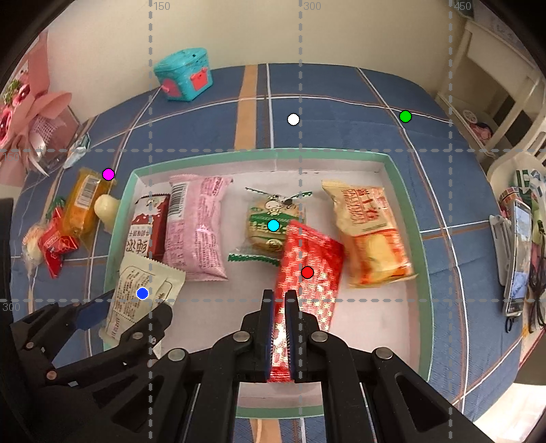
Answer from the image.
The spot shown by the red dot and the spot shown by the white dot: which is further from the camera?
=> the spot shown by the white dot
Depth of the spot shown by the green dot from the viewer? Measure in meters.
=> 0.266 meters
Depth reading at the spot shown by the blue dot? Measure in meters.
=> 0.134 meters
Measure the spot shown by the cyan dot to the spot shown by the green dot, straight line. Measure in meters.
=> 0.316 meters
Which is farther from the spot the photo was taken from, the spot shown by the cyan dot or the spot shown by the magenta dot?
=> the spot shown by the magenta dot
